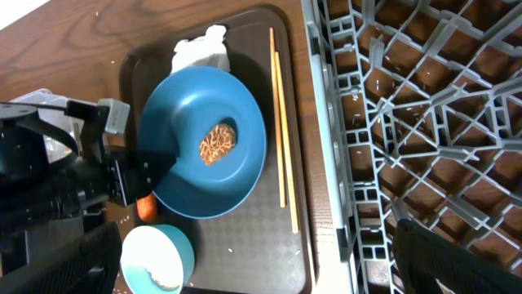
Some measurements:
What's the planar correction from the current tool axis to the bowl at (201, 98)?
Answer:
left: 0.086 metres; down: 0.029 metres
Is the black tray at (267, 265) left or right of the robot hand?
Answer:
right
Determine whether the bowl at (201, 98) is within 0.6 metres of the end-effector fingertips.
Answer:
yes
